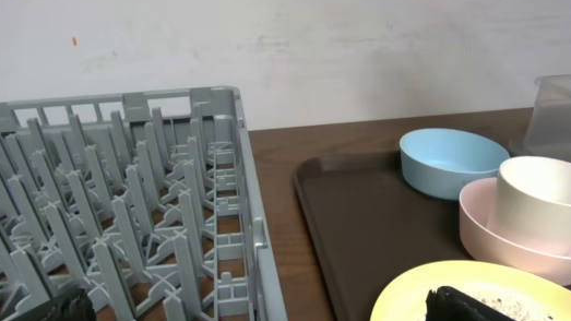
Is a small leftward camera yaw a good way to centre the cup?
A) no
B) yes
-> A
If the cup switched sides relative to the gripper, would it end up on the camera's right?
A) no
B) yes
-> A
